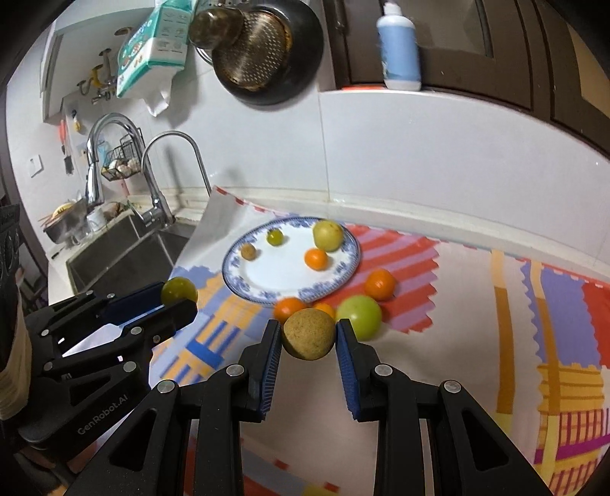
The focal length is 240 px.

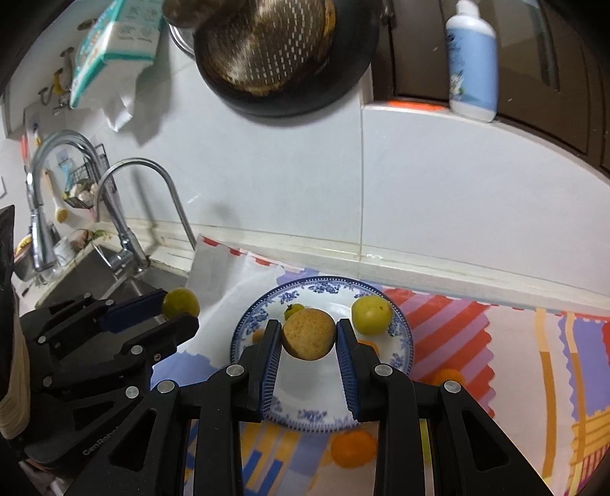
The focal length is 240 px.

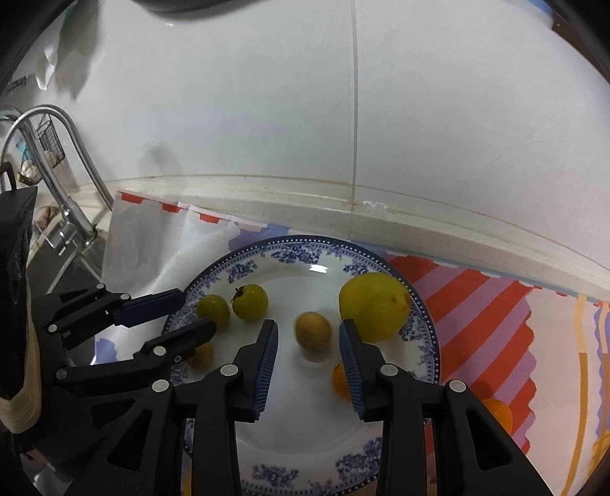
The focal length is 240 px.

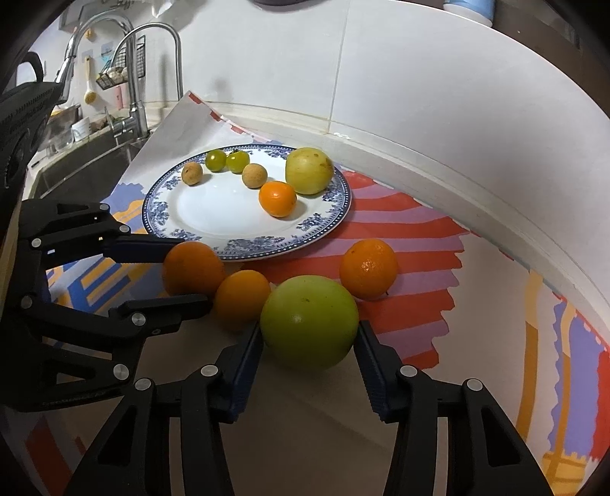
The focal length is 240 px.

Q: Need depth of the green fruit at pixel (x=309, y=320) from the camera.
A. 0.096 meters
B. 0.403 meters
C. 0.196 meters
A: A
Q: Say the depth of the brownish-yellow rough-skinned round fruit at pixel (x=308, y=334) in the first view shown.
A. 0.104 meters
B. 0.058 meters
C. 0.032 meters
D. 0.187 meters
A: A
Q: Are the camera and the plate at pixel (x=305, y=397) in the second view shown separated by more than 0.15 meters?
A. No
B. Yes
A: B
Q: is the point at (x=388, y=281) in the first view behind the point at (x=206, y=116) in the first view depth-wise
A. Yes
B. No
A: B
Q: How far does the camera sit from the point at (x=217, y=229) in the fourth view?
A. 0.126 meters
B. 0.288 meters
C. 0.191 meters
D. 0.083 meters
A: C
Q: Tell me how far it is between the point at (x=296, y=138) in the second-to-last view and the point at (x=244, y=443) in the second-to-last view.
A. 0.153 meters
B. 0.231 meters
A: B
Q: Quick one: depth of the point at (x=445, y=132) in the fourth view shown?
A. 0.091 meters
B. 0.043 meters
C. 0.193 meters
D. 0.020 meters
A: C
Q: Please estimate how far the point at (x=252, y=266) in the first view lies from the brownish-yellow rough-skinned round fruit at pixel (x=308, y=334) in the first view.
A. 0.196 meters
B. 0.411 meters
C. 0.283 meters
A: C
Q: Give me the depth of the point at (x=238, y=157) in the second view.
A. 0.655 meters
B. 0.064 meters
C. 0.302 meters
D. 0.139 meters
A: C
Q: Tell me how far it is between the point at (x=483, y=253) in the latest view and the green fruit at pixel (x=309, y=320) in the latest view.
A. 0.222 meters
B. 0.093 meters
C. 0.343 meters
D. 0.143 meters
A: A
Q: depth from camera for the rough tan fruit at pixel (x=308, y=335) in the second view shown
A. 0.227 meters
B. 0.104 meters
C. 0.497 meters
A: B
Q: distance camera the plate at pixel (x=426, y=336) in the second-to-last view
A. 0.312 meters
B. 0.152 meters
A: B
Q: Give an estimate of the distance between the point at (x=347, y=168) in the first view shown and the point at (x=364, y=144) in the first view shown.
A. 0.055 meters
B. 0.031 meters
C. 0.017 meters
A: A
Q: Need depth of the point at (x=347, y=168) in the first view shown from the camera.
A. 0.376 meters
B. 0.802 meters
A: A
